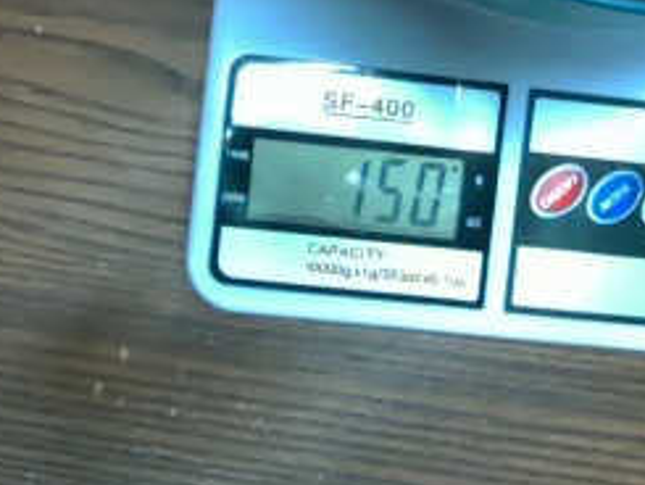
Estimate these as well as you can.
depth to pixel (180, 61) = 0.226 m
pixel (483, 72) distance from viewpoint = 0.207 m
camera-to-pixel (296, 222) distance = 0.210 m
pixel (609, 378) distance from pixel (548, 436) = 0.023 m
